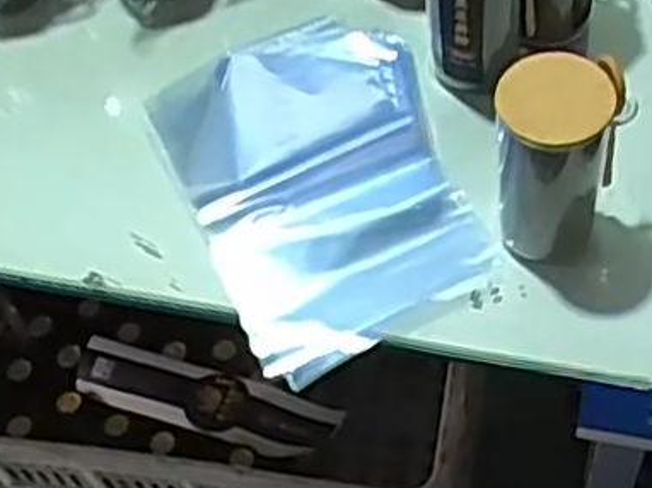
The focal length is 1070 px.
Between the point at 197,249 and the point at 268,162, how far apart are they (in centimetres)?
7.6

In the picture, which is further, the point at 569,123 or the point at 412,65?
the point at 412,65

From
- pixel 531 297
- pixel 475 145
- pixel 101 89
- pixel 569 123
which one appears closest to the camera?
pixel 569 123

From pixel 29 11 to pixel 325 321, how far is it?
376 millimetres

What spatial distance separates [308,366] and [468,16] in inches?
9.96

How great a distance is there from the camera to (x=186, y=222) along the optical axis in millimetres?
726

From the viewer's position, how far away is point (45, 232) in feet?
2.447

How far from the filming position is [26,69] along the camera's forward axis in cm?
83.6

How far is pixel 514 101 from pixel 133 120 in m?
0.316

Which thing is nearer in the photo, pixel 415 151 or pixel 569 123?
pixel 569 123

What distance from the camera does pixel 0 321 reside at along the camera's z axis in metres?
1.120

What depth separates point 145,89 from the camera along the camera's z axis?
0.807 m

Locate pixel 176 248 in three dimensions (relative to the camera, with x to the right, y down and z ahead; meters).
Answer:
(-0.096, 0.003, 0.721)

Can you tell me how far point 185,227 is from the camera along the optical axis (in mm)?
726

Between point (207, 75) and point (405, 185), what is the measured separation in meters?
0.169

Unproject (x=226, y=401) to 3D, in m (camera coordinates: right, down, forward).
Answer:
(-0.095, 0.153, 1.047)

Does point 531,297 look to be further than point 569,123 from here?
Yes

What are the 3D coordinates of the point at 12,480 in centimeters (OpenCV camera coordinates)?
(-30.2, 23.1, 108.1)

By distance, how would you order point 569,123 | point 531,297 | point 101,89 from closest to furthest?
point 569,123 → point 531,297 → point 101,89

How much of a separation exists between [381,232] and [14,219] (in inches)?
9.79

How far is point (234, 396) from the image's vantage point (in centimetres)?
105.1

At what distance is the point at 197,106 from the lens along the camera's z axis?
787 mm

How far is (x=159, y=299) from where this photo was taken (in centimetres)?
72.1
